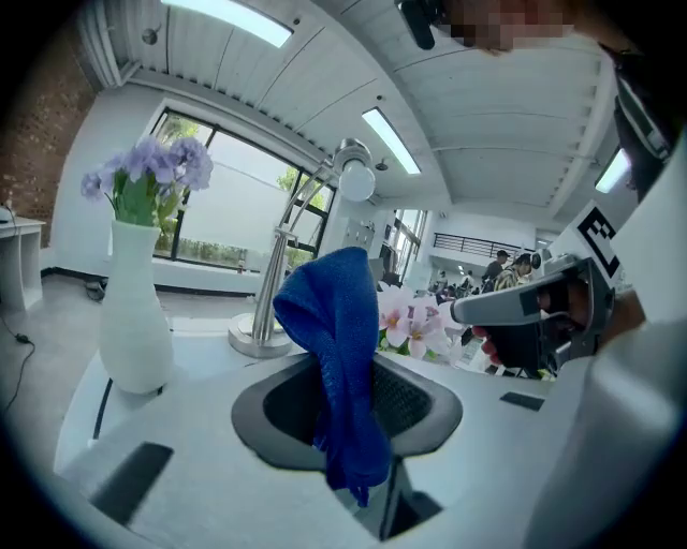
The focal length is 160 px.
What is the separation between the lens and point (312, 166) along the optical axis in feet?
8.888

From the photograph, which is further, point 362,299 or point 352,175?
point 352,175

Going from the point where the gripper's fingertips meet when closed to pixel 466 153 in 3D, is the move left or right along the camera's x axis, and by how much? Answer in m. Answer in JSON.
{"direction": "right", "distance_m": 1.663}

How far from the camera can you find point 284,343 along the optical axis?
11.57 inches

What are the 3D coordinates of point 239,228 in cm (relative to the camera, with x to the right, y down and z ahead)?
(-170.6, -70.4, 237.0)

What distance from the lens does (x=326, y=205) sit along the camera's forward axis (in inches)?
135.81

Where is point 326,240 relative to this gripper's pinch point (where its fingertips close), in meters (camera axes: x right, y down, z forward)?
(-0.354, -0.703, 3.257)

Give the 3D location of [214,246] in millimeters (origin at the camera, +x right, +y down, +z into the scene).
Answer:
(-2033, -400, 2145)

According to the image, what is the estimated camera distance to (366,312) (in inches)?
3.61

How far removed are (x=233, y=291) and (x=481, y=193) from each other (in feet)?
14.867

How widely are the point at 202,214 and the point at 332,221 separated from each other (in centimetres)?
237.9

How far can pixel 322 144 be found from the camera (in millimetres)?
2378

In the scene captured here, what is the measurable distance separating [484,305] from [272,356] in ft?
1.073

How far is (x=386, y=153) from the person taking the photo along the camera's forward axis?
2239 mm

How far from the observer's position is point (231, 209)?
2199mm

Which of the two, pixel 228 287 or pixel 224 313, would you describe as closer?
pixel 224 313

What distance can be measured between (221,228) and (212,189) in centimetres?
63.8

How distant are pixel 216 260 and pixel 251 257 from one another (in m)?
0.602

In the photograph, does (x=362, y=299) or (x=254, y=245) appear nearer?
(x=362, y=299)

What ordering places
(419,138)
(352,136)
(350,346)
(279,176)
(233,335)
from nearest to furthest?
(350,346) → (233,335) → (419,138) → (352,136) → (279,176)

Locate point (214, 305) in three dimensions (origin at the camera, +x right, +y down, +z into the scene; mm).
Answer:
(-1711, 448, 1796)

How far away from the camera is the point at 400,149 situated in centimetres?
163.4

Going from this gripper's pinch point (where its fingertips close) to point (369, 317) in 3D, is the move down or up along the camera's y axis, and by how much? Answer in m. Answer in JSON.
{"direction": "up", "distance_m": 0.026}

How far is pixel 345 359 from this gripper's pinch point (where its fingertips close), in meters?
0.029

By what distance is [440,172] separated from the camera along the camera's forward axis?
6.483 feet

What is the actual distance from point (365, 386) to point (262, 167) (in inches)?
128.05

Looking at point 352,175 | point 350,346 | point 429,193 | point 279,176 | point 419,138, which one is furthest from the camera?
point 429,193
